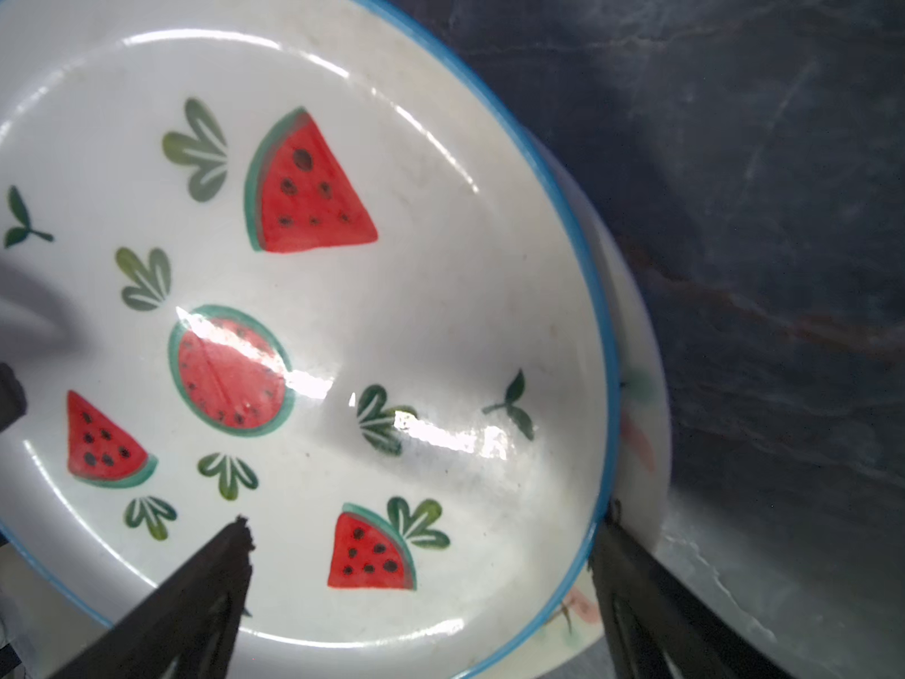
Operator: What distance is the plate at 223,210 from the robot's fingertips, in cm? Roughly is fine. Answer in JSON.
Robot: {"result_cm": 9}
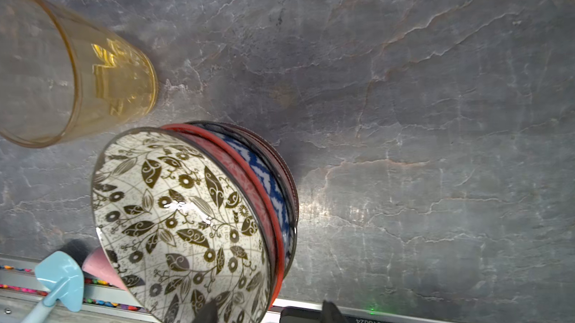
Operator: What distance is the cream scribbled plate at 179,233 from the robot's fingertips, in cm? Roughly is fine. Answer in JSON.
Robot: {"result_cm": 11}
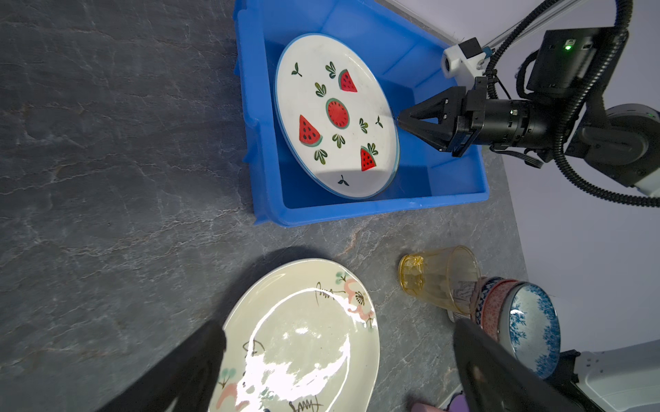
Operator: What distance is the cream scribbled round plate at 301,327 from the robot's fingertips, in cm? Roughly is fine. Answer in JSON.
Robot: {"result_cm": 19}
